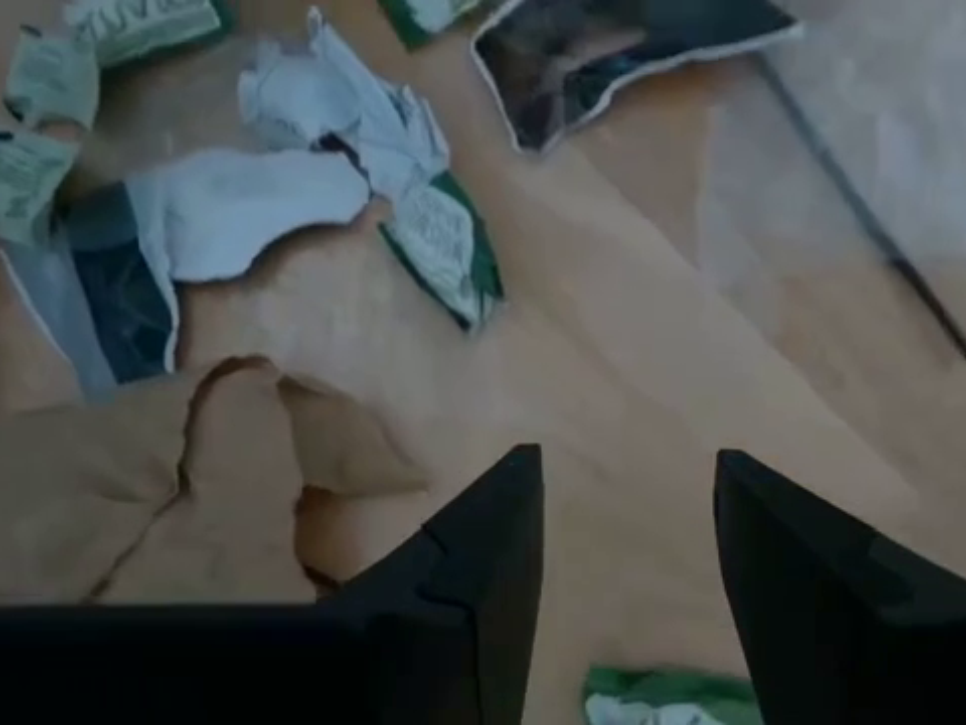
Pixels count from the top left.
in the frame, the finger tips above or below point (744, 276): Below.
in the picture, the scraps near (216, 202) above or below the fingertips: Above.
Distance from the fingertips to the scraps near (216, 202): 16.5 centimetres.
